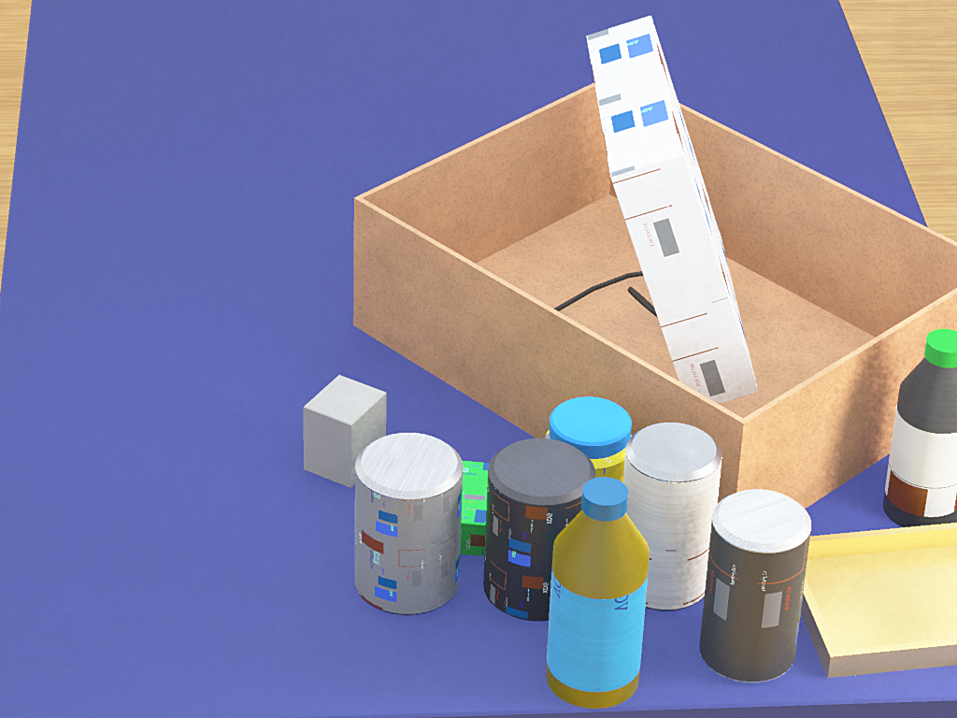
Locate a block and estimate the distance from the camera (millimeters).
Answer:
[342, 427], 2042 millimeters

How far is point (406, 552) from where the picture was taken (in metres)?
1.916

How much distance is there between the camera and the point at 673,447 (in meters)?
1.919

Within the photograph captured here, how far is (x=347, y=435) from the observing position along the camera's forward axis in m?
2.043

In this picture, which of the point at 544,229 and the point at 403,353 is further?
the point at 544,229

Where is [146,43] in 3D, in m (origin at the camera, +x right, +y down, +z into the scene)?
(-0.310, -0.295, 2.614)

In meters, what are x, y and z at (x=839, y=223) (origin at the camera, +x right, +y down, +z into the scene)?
(0.287, -0.107, 2.226)

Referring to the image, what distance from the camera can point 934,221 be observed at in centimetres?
355.4

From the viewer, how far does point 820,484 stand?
206.7 centimetres

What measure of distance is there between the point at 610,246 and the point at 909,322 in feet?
1.185

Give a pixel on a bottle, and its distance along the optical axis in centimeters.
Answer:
(925, 439), 200.1 centimeters

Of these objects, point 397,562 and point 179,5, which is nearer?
point 397,562

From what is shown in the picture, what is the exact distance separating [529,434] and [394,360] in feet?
0.460

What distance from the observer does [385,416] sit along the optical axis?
2082 mm

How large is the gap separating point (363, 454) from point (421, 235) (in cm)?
26.8

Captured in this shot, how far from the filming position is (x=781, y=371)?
220.4cm

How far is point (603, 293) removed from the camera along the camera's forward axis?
2.288 metres

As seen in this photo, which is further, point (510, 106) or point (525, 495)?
point (510, 106)

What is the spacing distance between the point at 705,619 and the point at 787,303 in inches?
17.81
